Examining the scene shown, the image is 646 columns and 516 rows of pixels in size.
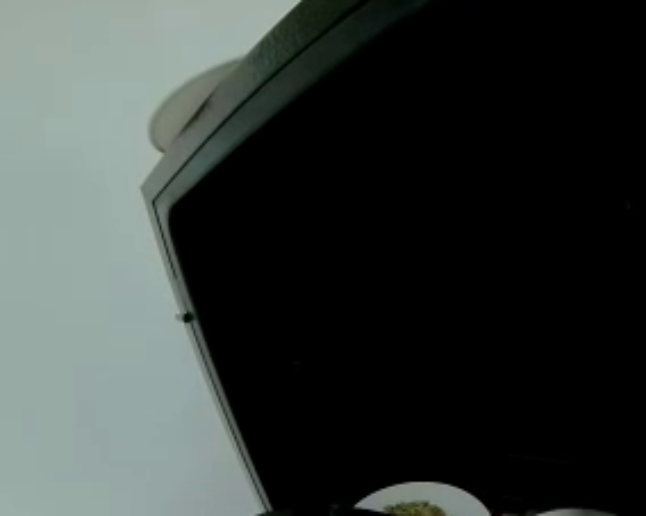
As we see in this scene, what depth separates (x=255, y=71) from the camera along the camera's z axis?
0.447 feet

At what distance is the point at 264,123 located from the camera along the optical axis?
0.141 metres

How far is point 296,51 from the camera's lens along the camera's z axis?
11.8 centimetres

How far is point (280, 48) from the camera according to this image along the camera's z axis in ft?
0.404
